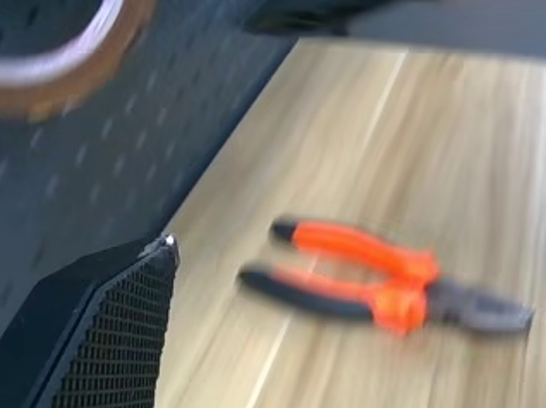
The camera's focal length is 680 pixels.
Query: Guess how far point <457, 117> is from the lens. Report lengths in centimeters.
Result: It's roughly 47.9 centimeters from the lens.
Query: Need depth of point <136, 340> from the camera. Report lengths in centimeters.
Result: Looks like 8.9 centimeters.
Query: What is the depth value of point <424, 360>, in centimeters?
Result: Depth: 32.6 centimeters.
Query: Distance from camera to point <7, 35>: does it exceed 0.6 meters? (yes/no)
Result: No.
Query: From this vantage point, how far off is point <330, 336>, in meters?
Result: Approximately 0.344 meters.
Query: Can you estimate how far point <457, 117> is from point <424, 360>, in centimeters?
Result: 21.5 centimeters or so.
